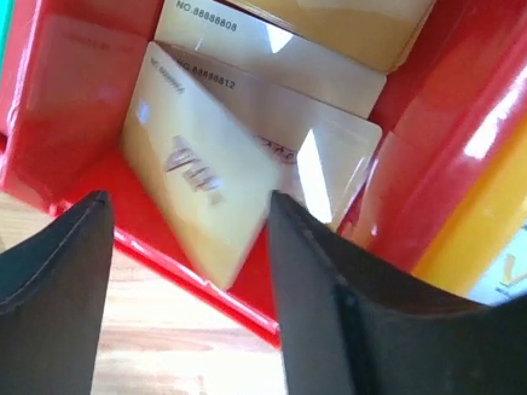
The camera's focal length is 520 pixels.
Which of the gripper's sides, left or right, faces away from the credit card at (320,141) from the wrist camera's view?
left
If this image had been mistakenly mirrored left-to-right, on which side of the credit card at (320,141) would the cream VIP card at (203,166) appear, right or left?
right
